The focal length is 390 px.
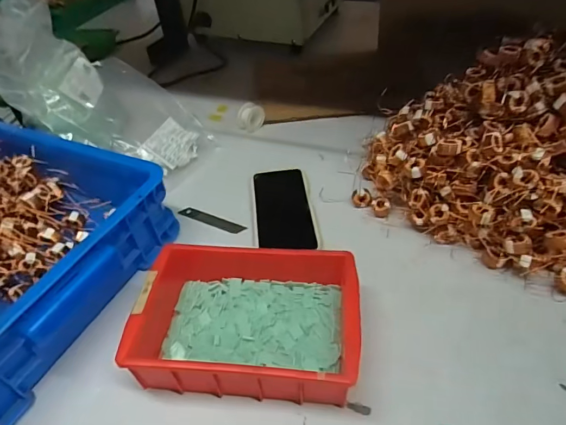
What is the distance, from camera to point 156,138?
0.579m

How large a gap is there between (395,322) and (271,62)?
61.6 centimetres

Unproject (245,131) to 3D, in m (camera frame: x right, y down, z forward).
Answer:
(-0.065, -0.139, 0.667)

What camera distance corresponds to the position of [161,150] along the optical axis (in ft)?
1.883

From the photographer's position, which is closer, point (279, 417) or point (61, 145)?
point (279, 417)

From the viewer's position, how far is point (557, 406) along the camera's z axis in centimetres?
32.7

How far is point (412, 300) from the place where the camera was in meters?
0.418

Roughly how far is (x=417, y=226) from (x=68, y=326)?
0.394 metres

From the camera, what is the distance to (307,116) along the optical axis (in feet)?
2.199

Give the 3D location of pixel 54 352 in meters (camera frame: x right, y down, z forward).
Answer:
(-0.220, 0.135, 0.372)

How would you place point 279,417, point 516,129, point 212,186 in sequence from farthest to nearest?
point 212,186 > point 516,129 > point 279,417

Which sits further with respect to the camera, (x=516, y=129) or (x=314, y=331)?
(x=516, y=129)

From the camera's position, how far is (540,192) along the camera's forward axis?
0.388 meters

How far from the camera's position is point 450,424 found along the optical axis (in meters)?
0.326

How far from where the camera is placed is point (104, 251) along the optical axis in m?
0.391

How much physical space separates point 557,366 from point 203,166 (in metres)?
0.498

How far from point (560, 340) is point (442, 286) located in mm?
114

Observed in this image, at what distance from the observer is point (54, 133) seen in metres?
0.532

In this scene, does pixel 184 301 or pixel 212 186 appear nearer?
pixel 184 301

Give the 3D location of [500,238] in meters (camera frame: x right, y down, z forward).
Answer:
(0.230, 0.027, 0.411)

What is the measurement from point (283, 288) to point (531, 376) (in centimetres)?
24.2

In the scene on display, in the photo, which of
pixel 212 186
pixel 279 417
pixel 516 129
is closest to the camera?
pixel 279 417

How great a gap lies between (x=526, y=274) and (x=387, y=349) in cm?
17.1
